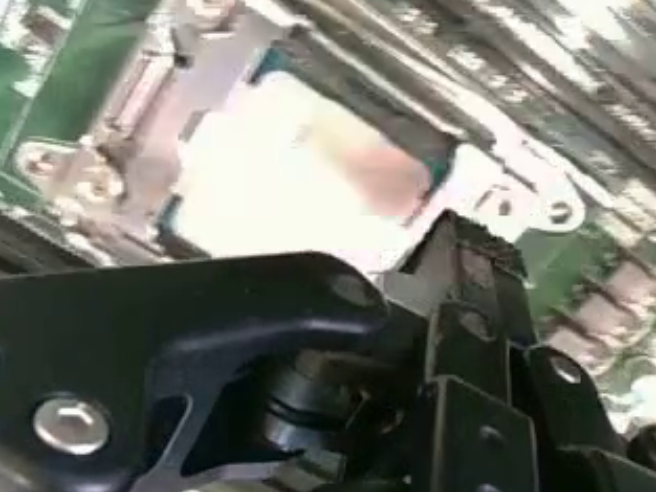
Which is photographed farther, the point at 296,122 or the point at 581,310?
the point at 581,310

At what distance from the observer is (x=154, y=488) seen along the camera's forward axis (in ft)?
0.33

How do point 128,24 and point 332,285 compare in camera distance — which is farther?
point 128,24

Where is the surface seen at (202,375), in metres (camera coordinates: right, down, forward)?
(-0.014, 0.015, 0.096)

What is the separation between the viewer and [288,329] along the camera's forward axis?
10.4 cm

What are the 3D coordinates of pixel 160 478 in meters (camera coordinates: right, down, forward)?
(-0.020, 0.028, 0.100)

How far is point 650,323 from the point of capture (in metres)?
0.19

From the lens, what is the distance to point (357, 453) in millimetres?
114

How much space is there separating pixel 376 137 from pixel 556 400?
0.07 meters

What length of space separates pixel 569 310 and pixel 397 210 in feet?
0.16

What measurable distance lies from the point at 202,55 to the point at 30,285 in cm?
8.4

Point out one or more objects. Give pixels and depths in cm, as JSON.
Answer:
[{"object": "socket bracket", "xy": [172, 13], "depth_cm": 16.1}]

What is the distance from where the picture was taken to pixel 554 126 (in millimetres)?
168

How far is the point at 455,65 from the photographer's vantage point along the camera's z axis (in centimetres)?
16.3

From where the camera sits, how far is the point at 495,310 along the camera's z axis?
134 mm

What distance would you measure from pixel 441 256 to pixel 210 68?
0.06 meters

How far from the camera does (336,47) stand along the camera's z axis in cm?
16.2

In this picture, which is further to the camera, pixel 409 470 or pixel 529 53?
pixel 529 53
